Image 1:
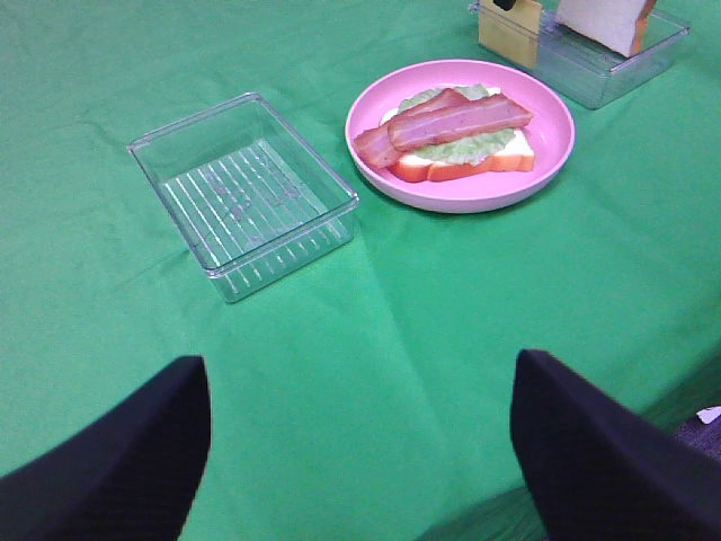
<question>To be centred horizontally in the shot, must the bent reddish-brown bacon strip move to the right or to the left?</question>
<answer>Left</answer>
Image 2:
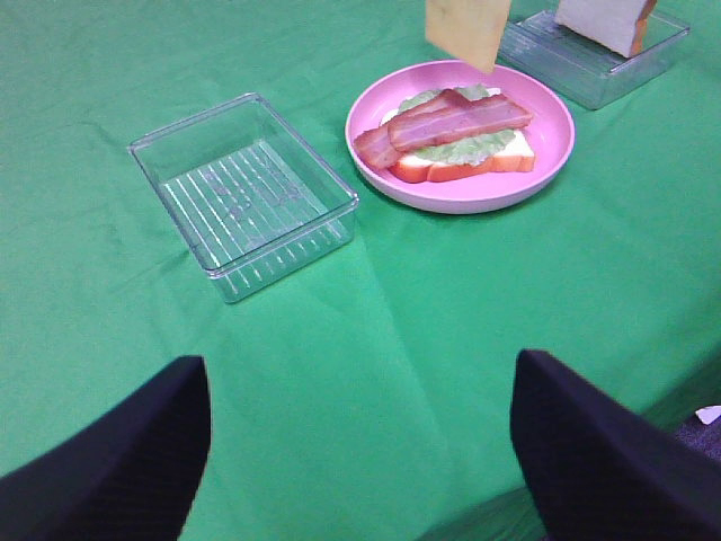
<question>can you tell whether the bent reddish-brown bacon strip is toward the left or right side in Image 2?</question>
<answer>Right</answer>
